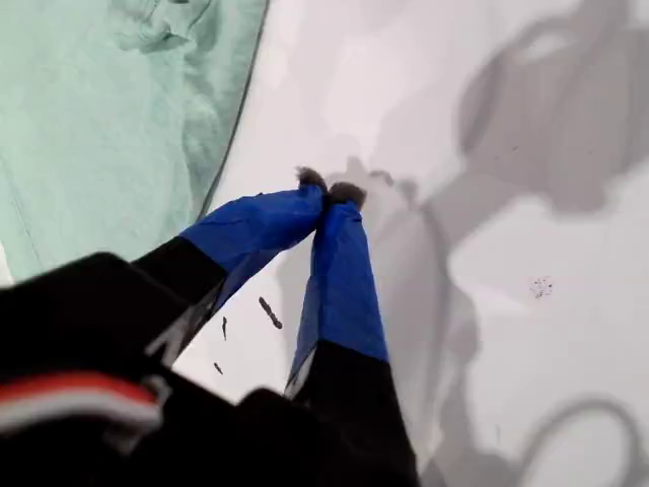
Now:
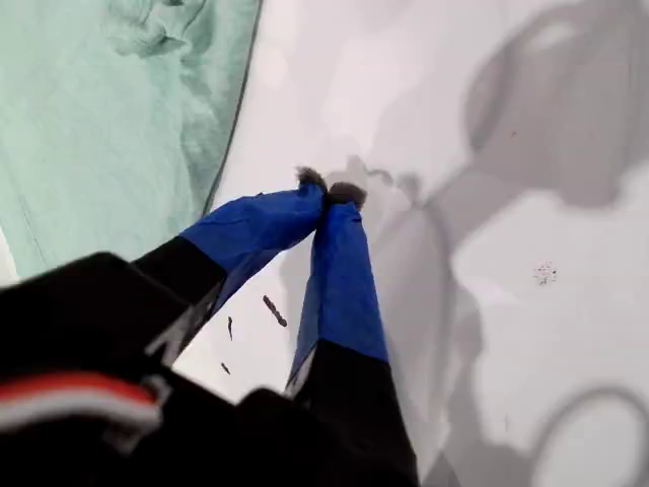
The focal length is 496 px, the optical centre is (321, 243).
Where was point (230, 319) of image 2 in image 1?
[225, 319]
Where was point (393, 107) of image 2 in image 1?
[396, 113]
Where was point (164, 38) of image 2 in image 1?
[168, 34]
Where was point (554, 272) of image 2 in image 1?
[550, 286]
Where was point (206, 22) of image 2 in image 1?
[211, 21]
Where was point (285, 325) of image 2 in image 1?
[280, 327]
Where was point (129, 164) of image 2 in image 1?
[127, 160]
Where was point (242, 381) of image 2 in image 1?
[234, 382]
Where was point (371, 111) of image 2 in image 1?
[374, 117]
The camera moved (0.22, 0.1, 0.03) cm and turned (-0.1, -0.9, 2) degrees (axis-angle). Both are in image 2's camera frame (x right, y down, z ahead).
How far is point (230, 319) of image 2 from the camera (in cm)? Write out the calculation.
Same point in image 1: (225, 319)
Lens distortion: small
Corrected for the turn = (225, 319) rotated by (0.1, 0.9, -2) degrees = (236, 321)
Disparity in x = 236 − 230 = 6 px, too small to triangulate
Estimated depth ≈ 24.3 cm
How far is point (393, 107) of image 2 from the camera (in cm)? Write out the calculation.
Same point in image 1: (396, 113)
Lens distortion: small
Corrected for the turn = (396, 113) rotated by (0.1, 0.9, -2) degrees = (399, 109)
Disparity in x = 399 − 393 = 6 px, too small to triangulate
Estimated depth ≈ 17.4 cm
